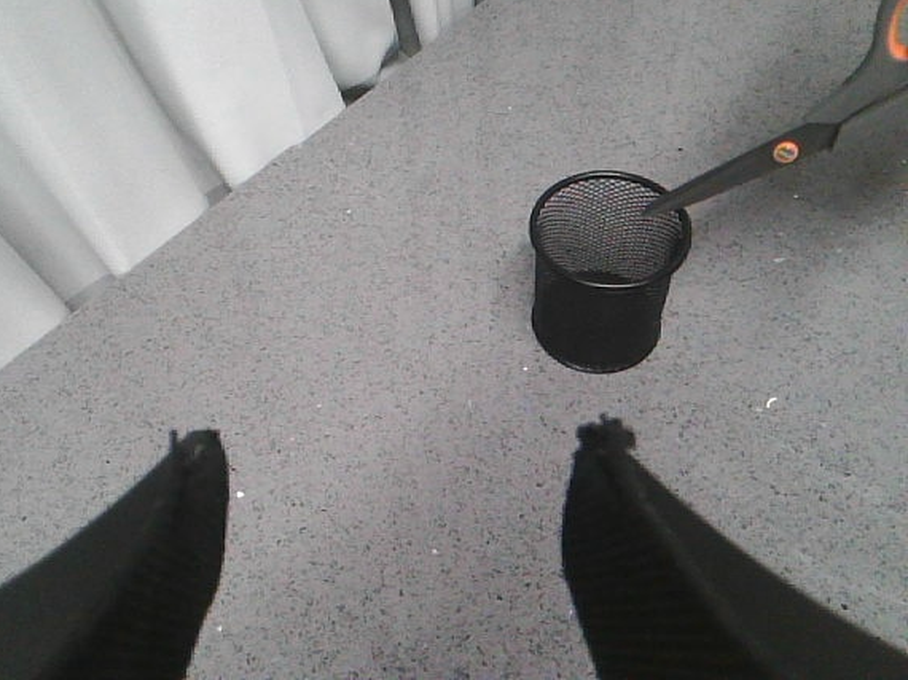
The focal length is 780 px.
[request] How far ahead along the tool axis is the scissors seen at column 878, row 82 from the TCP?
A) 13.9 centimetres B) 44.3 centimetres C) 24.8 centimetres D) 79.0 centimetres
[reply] C
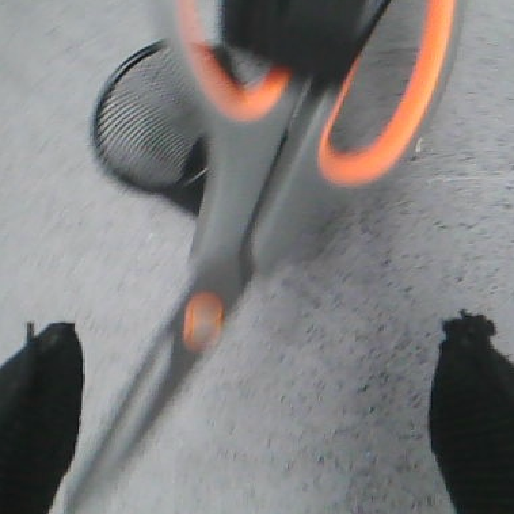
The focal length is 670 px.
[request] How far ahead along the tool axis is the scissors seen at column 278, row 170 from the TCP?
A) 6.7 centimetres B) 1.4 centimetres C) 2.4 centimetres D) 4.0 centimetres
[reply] A
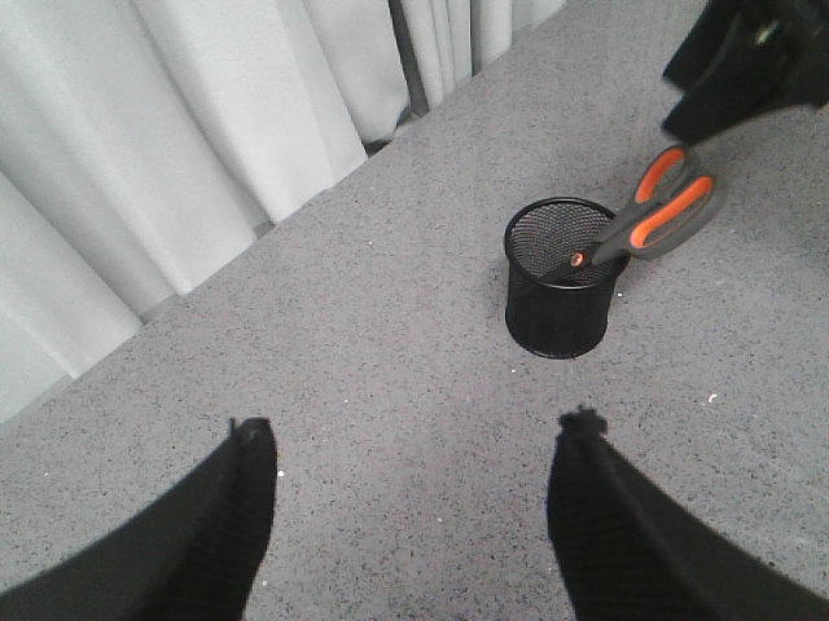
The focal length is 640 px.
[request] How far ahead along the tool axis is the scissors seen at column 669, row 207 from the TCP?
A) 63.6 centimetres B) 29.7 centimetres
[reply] B
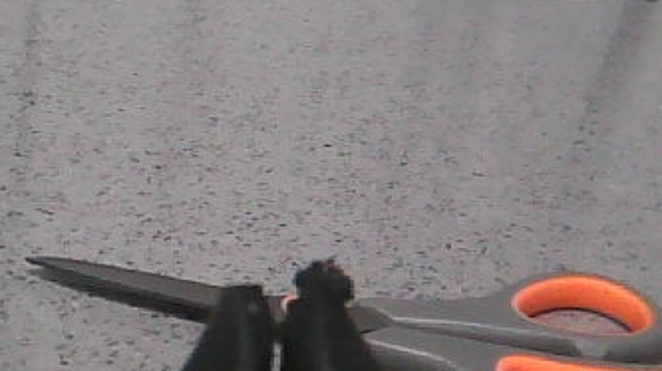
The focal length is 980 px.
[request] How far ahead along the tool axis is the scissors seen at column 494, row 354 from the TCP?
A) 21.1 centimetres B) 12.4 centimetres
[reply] B
